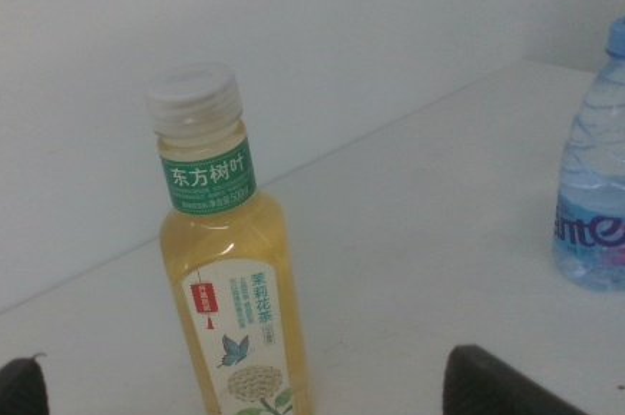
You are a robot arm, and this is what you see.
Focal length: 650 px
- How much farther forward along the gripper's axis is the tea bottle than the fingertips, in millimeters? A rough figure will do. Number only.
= 164
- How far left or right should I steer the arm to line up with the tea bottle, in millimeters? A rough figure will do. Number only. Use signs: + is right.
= -3
